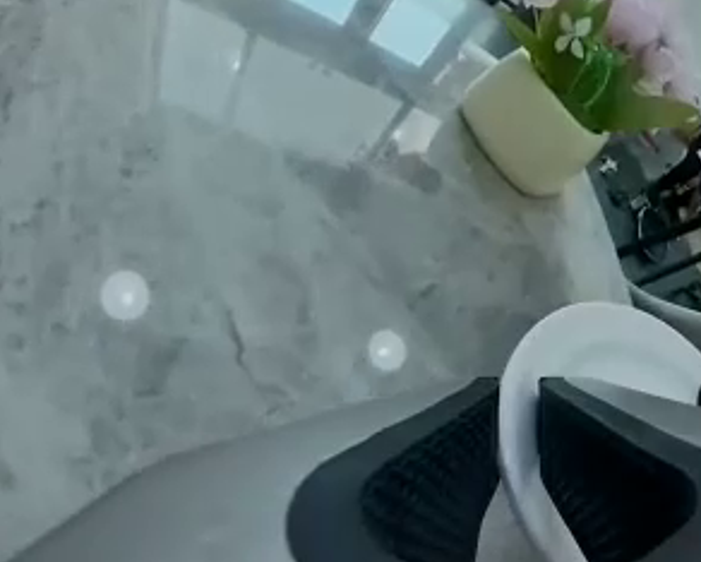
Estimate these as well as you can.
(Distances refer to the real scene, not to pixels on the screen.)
The straight-line distance between the spot at (603, 193) and the spot at (267, 61) is 2285 millimeters.
Comparing how far the spot at (373, 54) and the spot at (493, 27) are from the camera, the farther is the spot at (493, 27).
The camera depth at the spot at (603, 296) is 260 millimeters.
